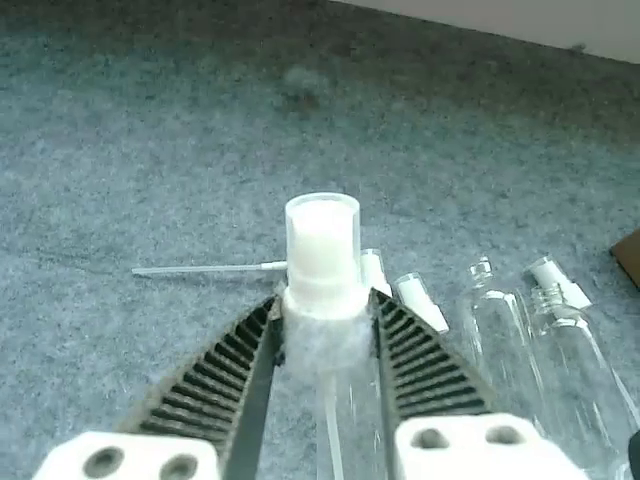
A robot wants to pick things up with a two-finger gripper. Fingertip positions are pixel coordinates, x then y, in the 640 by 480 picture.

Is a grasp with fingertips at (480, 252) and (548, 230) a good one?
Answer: No

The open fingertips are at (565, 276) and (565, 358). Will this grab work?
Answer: No

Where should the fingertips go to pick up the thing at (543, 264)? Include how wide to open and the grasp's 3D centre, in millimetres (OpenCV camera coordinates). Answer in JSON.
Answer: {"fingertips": [[521, 306], [572, 271]], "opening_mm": 53, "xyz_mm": [159, 36, 316]}

